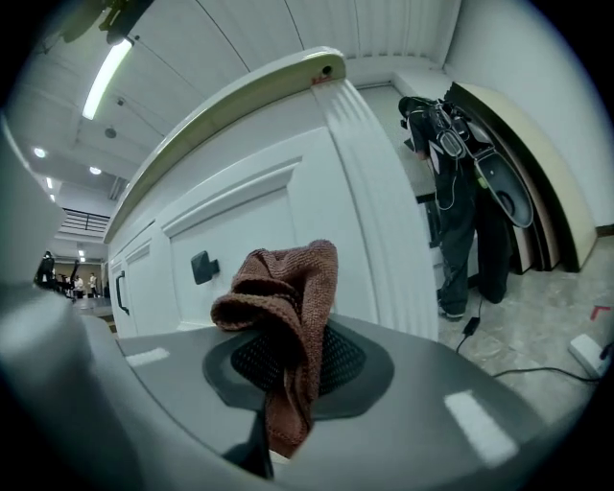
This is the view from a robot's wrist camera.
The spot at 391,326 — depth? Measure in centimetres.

9.5 cm.

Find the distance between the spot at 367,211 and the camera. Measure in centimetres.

10.8 cm.

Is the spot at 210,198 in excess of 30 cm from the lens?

No.

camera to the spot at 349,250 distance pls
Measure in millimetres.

109 mm.

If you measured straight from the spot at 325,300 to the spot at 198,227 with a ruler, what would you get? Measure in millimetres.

172 mm.

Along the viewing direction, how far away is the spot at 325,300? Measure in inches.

3.3 in.

